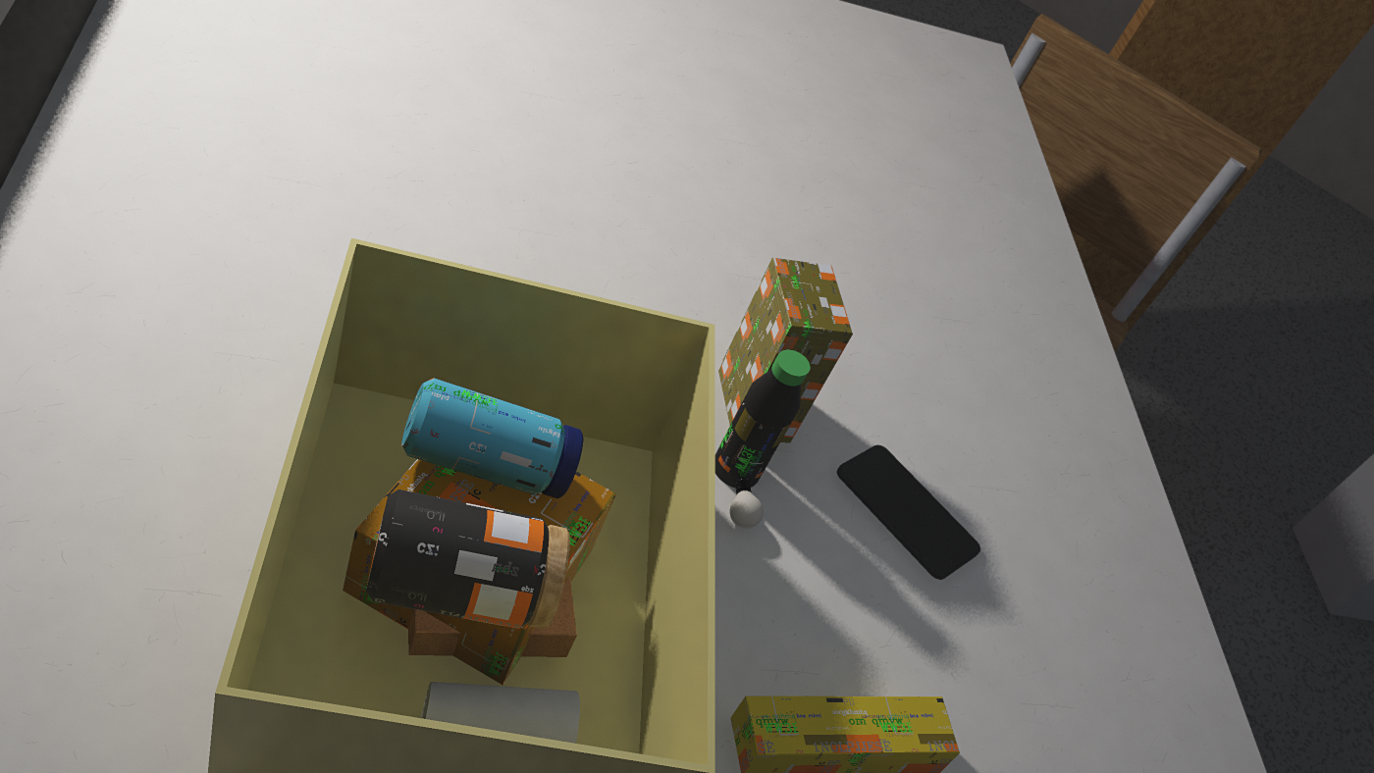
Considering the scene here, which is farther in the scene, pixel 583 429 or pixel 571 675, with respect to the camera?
pixel 583 429

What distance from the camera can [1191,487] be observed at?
278.5cm

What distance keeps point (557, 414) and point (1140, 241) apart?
4.683 feet

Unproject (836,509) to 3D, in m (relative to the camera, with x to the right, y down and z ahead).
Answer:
(0.141, 0.116, 1.205)

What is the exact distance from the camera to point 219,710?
745 mm

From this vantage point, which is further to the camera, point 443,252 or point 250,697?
point 443,252

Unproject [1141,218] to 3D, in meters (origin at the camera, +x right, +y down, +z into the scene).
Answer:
(0.779, -0.288, 2.195)

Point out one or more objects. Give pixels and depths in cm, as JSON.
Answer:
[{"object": "bulb", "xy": [745, 506], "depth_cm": 113.5}, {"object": "box", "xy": [787, 323], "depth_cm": 112.3}]

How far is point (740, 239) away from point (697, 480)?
1.665 ft

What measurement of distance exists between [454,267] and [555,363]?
13.0 centimetres

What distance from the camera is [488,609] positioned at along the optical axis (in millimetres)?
868

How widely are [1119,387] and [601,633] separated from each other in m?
0.74

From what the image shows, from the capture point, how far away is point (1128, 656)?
1195 millimetres

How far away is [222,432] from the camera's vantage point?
105.3 cm

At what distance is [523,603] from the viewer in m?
0.87

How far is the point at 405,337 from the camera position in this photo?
1.08 meters

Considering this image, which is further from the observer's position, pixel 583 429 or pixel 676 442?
pixel 583 429

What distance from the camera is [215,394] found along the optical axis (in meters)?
1.08
